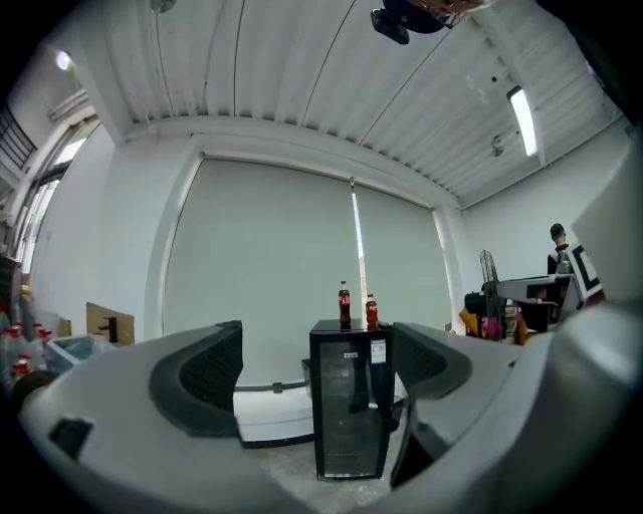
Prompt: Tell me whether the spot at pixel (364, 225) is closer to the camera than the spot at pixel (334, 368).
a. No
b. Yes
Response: a. No

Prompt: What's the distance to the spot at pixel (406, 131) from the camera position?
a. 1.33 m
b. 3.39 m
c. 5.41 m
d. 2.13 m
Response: a. 1.33 m

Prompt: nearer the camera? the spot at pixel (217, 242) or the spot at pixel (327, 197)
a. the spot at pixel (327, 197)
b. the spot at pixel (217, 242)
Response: b. the spot at pixel (217, 242)

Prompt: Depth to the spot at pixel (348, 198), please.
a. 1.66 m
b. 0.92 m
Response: a. 1.66 m

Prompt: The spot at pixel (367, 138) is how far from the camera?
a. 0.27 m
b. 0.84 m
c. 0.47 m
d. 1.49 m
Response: d. 1.49 m

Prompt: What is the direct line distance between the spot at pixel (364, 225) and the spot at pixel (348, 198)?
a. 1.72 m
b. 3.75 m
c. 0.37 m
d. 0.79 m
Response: c. 0.37 m

